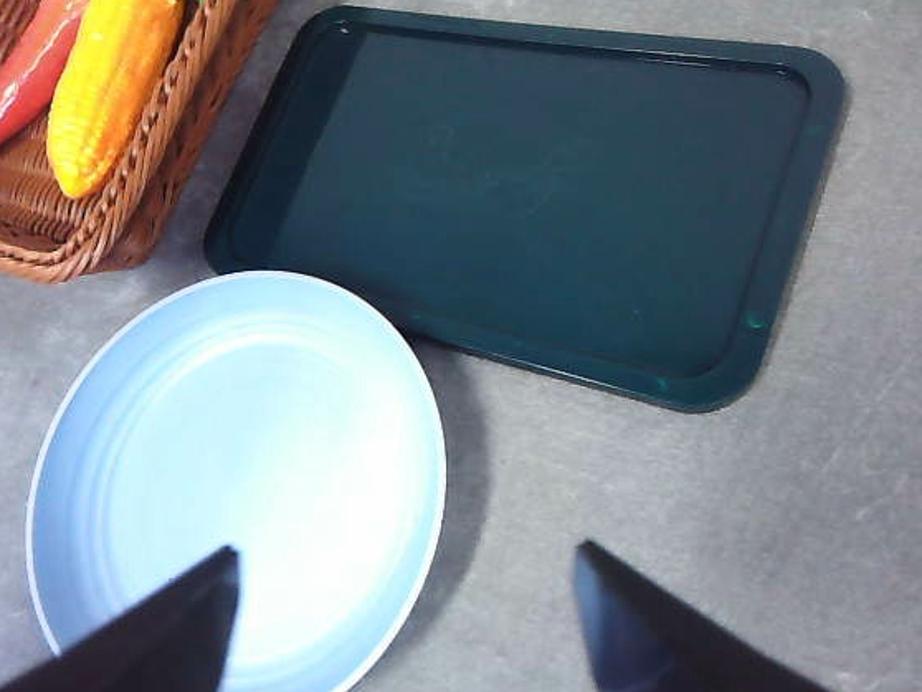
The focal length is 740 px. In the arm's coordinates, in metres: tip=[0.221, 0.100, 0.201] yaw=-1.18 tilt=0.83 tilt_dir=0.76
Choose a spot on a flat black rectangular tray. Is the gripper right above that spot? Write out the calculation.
Flat black rectangular tray: pixel (526, 202)
Spot straight below the gripper: (576, 641)
Offset right in the image ≈ -0.006 m
Offset up in the image ≈ 0.185 m
Image right, in the arm's axes = (cos(yaw), sin(yaw)) = (cos(-1.18), sin(-1.18)) = (0.381, -0.925)
Image up, in the arm's axes = (-sin(yaw), cos(yaw)) = (0.925, 0.381)
Move = offset right * image right + offset up * image up = -0.006 * (0.381, -0.925) + 0.185 * (0.925, 0.381) = (0.169, 0.076) m
New position = tip + move = (0.221, 0.100) + (0.169, 0.076) = (0.390, 0.176) m
Length of the move = sqrt(0.169^2 + 0.076^2) = 0.185 m
Lined up (within 0.02 m)? 0.185 >= 0.02, so no
